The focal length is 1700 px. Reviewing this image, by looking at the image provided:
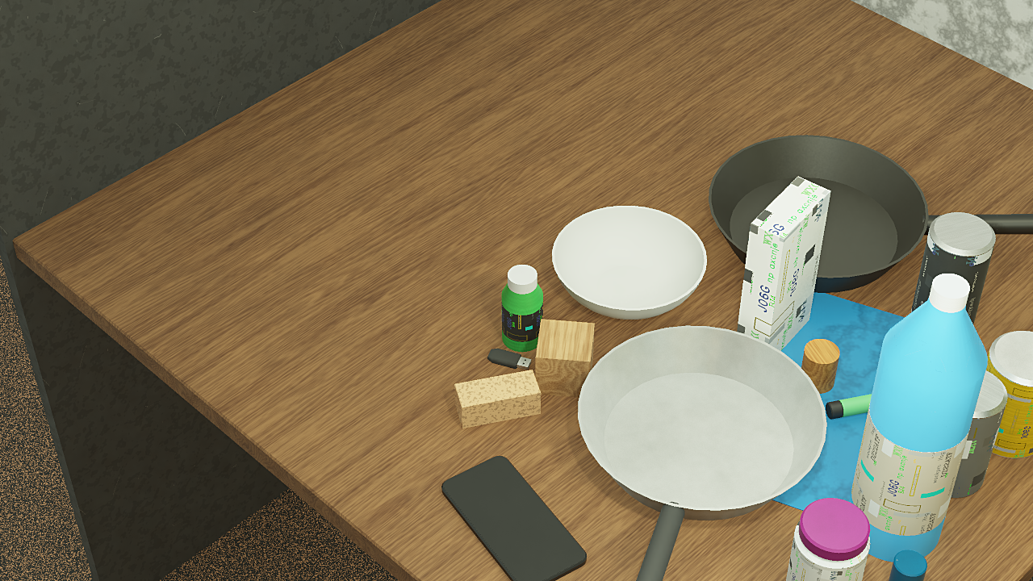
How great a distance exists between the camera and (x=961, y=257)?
1699 mm

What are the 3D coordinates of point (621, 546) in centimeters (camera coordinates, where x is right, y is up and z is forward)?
(9.7, -23.9, 158.3)

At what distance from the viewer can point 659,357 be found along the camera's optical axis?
5.671 feet

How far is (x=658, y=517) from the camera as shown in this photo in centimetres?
155.4

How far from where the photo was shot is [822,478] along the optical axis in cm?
164.1

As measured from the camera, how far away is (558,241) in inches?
71.58

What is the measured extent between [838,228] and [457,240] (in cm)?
42.6

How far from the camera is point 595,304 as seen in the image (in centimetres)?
175.0

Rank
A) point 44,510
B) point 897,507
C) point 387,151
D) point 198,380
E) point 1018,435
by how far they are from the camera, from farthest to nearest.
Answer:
point 44,510 > point 387,151 > point 198,380 > point 1018,435 > point 897,507

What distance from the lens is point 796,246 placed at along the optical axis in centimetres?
166.1

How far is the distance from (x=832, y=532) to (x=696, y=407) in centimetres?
30.5

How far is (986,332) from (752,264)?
0.296m

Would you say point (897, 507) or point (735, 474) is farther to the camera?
point (735, 474)

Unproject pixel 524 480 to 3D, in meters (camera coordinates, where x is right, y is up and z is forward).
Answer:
(0.007, -0.182, 1.630)

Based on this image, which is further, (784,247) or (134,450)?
(134,450)

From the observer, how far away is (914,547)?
1.554 metres

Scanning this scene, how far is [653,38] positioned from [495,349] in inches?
23.50
